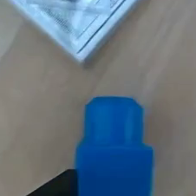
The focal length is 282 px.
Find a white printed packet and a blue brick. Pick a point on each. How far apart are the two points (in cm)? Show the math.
White printed packet: pixel (75, 4), depth ≈ 12.0 cm
Blue brick: pixel (114, 173), depth ≈ 11.3 cm
Offset across the image ≈ 7.3 cm
Depth offset = 12.0 − 11.3 = 0.7 cm
Total distance = √(offset across the image² + depth offset²) = √(7.3² + 0.7²) = 7.3 cm
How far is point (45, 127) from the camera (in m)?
0.141
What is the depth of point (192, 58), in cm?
14.3
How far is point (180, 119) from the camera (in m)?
0.145
